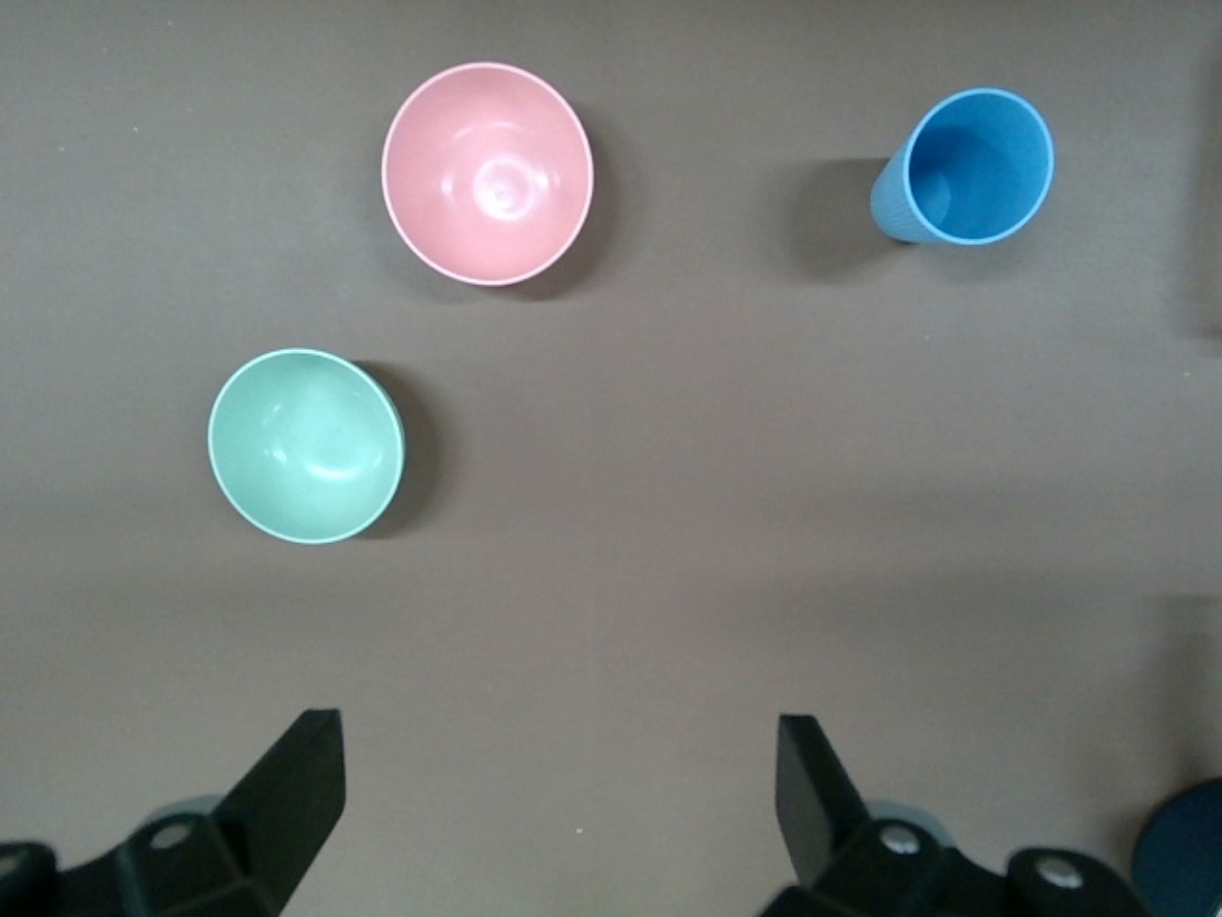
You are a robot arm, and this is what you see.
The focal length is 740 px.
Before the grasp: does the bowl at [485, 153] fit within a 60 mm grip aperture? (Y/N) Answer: N
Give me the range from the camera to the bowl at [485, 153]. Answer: 19.8 in, roughly.
